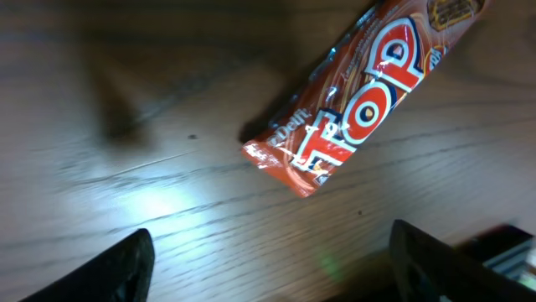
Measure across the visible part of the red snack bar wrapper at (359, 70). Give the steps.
True span ≈ 4.5 cm
Opposite edges: (334, 47), (396, 105)
Apparent span = sqrt((396 - 334)^2 + (105 - 47)^2) = 85 px
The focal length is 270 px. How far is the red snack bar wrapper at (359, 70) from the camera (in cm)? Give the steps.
Depth = focal length * true span / apparent span = 270 * 4.5 / 85 = 14.3 cm
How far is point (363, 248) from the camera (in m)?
0.210
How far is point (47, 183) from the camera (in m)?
0.121
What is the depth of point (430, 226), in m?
0.232
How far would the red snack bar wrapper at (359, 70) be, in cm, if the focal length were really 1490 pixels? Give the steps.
Depth = focal length * true span / apparent span = 1490 * 4.5 / 85 = 78.9 cm
